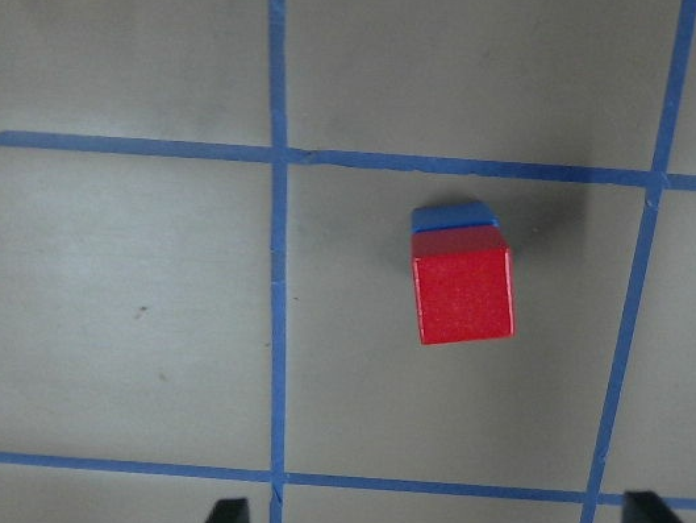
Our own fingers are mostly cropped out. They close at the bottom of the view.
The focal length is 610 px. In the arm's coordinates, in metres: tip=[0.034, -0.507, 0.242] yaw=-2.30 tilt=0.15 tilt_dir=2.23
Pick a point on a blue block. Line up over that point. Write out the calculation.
Blue block: at (461, 215)
Going straight down, the gripper lands at: (418, 322)
Error right in the picture ~ 0.027 m
Error up in the picture ~ 0.044 m
Picture right, in the arm's axes = (cos(yaw), sin(yaw)) = (cos(-2.30), sin(-2.30)) = (-0.666, -0.746)
Picture up, in the arm's axes = (-sin(yaw), cos(yaw)) = (0.746, -0.666)
Move = error right * picture right + error up * picture up = 0.027 * (-0.666, -0.746) + 0.044 * (0.746, -0.666) = (0.015, -0.049) m
New position = tip + move = (0.034, -0.507) + (0.015, -0.049) = (0.049, -0.556) m
Length of the move = sqrt(0.015**2 + (-0.049)**2) = 0.051 m
Already lined up (within 0.02 m)? 0.051 >= 0.02, so no
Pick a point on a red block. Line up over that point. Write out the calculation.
Red block: at (461, 264)
Going straight down, the gripper lands at: (418, 322)
Error right in the picture ~ 0.021 m
Error up in the picture ~ 0.031 m
Picture right, in the arm's axes = (cos(yaw), sin(yaw)) = (cos(-2.30), sin(-2.30)) = (-0.666, -0.746)
Picture up, in the arm's axes = (-sin(yaw), cos(yaw)) = (0.746, -0.666)
Move = error right * picture right + error up * picture up = 0.021 * (-0.666, -0.746) + 0.031 * (0.746, -0.666) = (0.009, -0.036) m
New position = tip + move = (0.034, -0.507) + (0.009, -0.036) = (0.043, -0.543) m
Length of the move = sqrt(0.009**2 + (-0.036)**2) = 0.037 m
Already lined up (within 0.02 m)? 0.037 >= 0.02, so no
